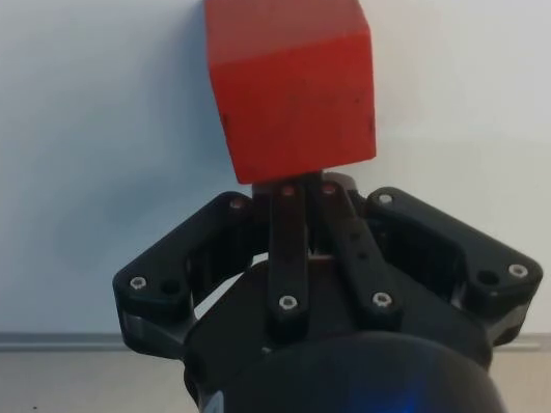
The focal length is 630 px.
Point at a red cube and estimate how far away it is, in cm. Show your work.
Pixel: (291, 83)
Edge pixels: (214, 89), (372, 76)
Apparent span = √((372 - 214)² + (89 - 76)²) = 159 px
Actual span ≈ 4.5 cm
Distance from the camera = focal length × actual span / apparent span = 630 × 4.5 / 159 = 17.8 cm
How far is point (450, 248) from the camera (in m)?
0.169
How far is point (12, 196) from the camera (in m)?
0.296
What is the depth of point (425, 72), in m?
0.256
